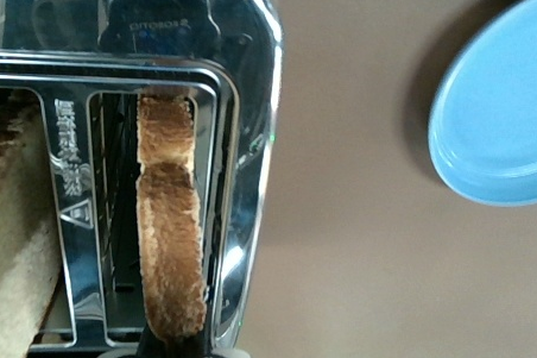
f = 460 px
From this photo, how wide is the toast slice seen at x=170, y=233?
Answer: 1.8 centimeters.
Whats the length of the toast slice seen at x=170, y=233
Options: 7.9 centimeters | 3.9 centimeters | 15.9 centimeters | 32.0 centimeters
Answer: 7.9 centimeters
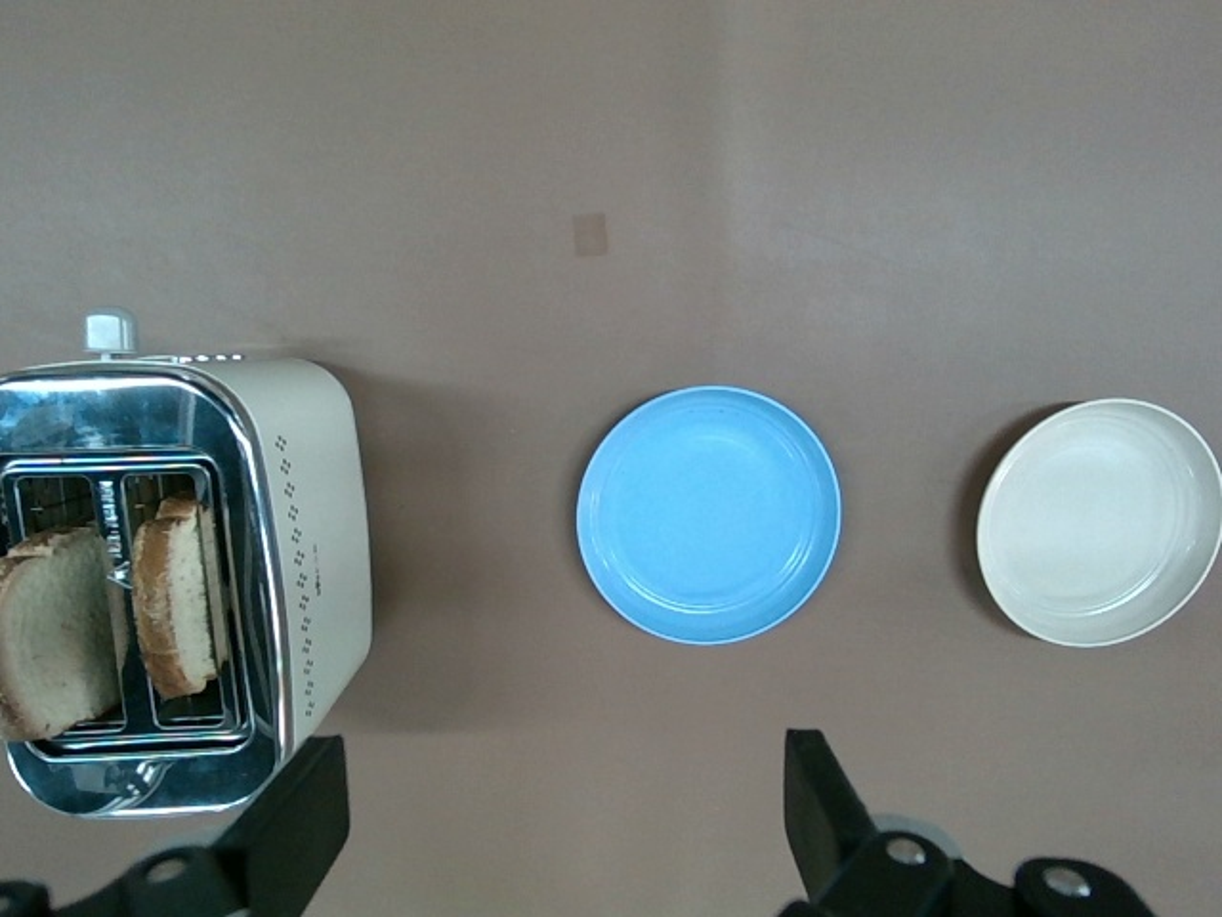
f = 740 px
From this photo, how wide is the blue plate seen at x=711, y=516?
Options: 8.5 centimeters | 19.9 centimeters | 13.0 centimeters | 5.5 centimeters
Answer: 19.9 centimeters
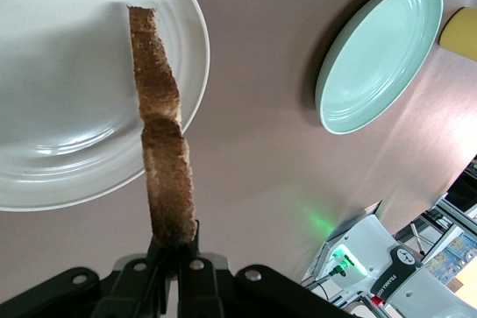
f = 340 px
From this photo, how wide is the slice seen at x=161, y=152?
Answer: 1.5 centimeters.
